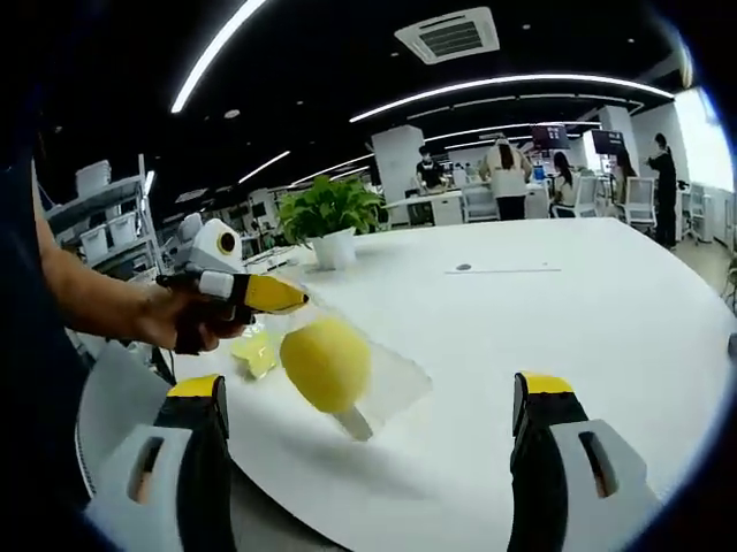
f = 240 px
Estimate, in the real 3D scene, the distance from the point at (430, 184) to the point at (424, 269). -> approx. 369.5 cm
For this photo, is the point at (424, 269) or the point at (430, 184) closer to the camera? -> the point at (424, 269)
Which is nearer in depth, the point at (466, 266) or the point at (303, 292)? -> the point at (303, 292)
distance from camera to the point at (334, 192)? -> approx. 74.9 cm
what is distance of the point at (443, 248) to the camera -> approx. 77.0 cm
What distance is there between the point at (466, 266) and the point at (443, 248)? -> approx. 19.4 cm
